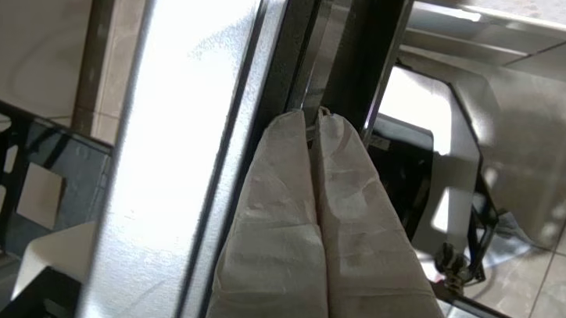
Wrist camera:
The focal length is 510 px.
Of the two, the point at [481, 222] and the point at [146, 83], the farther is the point at [481, 222].
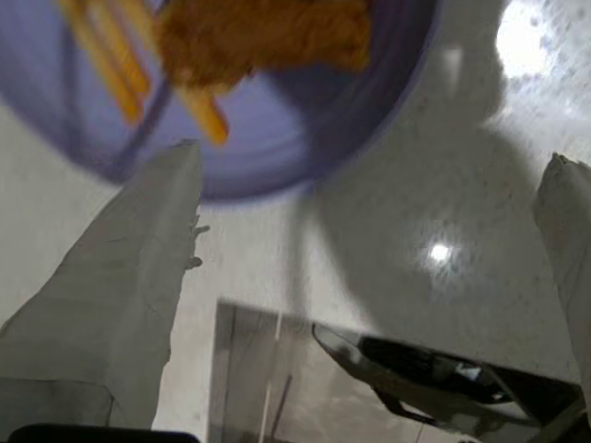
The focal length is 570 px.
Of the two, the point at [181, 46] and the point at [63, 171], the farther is the point at [63, 171].
